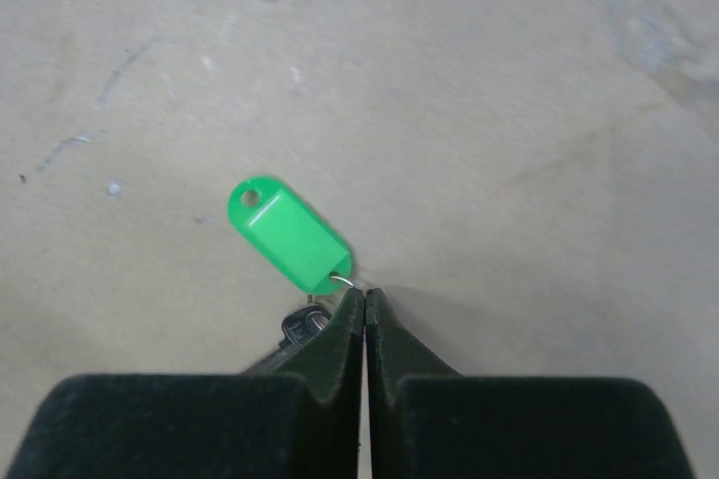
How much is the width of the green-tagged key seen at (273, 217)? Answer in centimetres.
2.3 centimetres
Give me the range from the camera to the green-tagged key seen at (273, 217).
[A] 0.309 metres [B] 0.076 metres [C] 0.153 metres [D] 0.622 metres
C
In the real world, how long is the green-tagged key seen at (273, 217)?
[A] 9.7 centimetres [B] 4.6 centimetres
B
